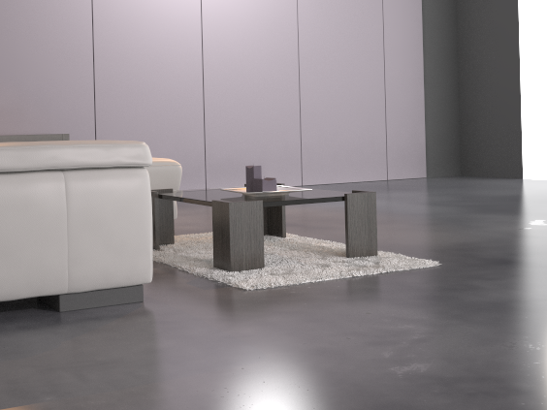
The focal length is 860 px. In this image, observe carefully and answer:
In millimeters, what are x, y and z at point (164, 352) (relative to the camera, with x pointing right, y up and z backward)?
(-279, -374, -2229)

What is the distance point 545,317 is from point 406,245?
1.52 m

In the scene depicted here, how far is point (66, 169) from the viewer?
106 inches

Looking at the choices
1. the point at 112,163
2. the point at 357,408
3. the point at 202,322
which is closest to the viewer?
the point at 357,408

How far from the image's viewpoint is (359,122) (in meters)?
8.39

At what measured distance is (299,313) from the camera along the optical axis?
265cm

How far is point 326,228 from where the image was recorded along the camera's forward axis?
4779mm

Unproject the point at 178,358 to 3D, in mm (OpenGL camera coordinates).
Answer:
(-236, -378, -2172)

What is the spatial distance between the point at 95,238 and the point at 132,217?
5.5 inches

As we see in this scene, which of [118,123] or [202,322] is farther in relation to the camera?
[118,123]

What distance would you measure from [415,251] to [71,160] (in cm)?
176

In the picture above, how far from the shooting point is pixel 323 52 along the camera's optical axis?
8130mm

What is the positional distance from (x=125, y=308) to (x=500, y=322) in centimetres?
115

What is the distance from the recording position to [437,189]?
7.32 meters

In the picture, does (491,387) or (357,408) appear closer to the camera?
(357,408)

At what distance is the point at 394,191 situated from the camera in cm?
723

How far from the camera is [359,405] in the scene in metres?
1.79

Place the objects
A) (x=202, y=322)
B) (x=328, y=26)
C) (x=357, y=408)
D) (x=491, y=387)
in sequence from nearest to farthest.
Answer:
1. (x=357, y=408)
2. (x=491, y=387)
3. (x=202, y=322)
4. (x=328, y=26)

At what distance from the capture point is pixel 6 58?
665 centimetres

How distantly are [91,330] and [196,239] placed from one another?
1.84m

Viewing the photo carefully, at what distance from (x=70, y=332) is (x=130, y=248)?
421 millimetres

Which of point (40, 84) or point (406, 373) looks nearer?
point (406, 373)

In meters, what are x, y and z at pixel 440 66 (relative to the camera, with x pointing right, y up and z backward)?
(1.74, 1.44, -8.88)
